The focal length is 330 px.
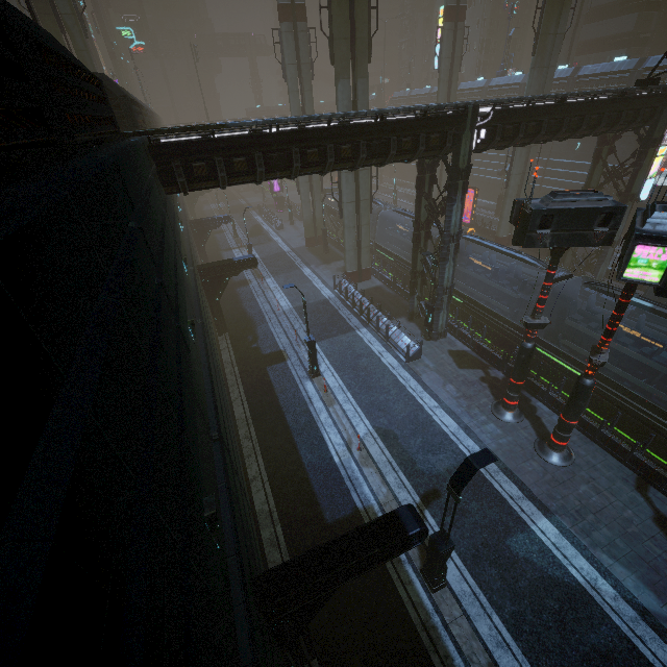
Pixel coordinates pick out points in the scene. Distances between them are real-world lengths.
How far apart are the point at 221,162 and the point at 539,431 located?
16.5m

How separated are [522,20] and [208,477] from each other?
8772cm

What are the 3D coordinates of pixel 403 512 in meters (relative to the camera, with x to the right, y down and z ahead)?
(1.52, 3.85, 7.19)

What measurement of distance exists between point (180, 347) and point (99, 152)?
11.0ft

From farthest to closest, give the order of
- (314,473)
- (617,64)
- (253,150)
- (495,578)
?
1. (617,64)
2. (314,473)
3. (253,150)
4. (495,578)

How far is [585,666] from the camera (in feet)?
28.0

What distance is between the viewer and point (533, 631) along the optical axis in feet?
30.1

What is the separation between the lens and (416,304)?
72.0ft

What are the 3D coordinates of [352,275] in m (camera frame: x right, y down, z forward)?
(1.58, -4.75, 27.39)

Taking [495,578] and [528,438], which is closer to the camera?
[495,578]

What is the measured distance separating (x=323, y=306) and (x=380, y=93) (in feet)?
212

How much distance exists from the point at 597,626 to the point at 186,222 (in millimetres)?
29616

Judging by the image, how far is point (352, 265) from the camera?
88.4 feet

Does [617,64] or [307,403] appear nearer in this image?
[307,403]

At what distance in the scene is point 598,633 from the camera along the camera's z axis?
9031mm

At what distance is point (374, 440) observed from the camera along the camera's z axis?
48.4 feet

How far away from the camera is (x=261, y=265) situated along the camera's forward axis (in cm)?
3297

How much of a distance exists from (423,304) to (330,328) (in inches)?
245

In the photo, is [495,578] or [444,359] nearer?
[495,578]

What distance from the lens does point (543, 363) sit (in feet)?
53.4

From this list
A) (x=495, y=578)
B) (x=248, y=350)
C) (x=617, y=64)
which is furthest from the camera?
(x=617, y=64)

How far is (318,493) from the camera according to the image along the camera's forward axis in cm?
1289

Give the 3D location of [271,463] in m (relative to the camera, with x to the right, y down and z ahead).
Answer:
(-2.63, 5.51, 14.16)
